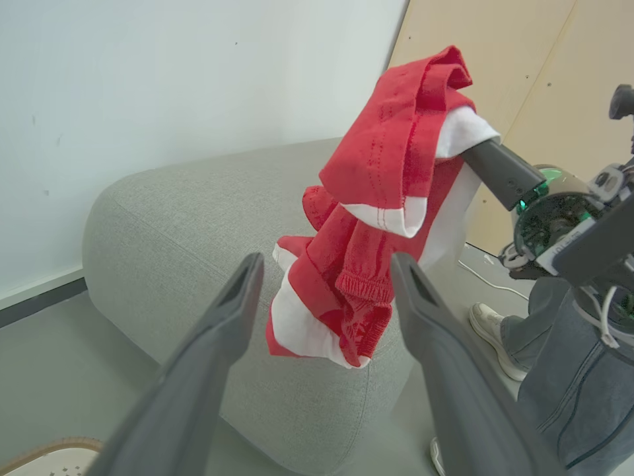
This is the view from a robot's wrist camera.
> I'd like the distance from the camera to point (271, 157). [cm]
73.4 centimetres
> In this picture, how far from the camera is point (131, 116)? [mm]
642 millimetres
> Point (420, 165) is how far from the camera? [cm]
16.9 centimetres
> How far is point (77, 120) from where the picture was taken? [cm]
56.6 centimetres
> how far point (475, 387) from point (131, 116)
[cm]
75.3 centimetres
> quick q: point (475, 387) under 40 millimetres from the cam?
Nope
